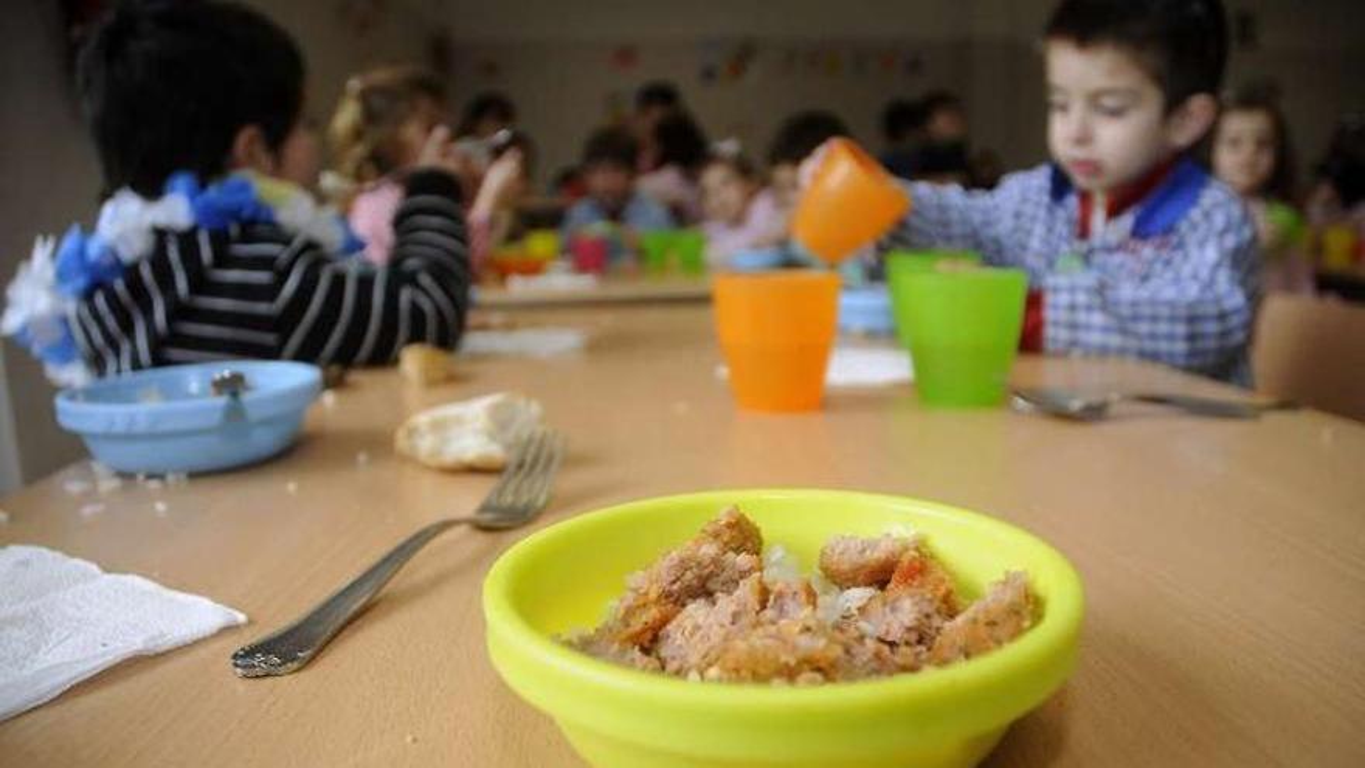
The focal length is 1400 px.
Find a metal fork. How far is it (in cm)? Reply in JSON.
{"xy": [360, 590], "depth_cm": 46.0}
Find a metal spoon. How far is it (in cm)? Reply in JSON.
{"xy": [1106, 401], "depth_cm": 67.3}
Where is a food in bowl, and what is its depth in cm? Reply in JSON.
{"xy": [802, 613], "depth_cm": 38.2}
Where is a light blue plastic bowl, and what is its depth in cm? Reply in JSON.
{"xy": [190, 416], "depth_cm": 59.6}
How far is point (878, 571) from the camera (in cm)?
41.8
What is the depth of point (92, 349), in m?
0.851
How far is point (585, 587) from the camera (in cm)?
41.9
